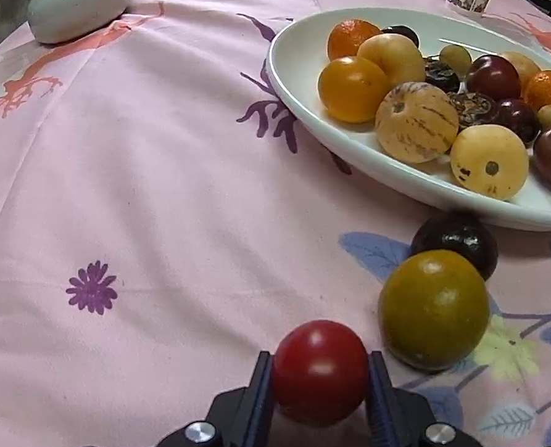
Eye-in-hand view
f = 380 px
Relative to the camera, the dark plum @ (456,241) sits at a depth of 0.132 meters.
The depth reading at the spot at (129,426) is 0.110 meters.
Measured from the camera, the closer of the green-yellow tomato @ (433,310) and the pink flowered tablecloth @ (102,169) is the green-yellow tomato.
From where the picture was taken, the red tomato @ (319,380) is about 0.097 meters away.
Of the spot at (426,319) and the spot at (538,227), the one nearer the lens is the spot at (426,319).
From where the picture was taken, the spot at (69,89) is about 0.275 meters away.
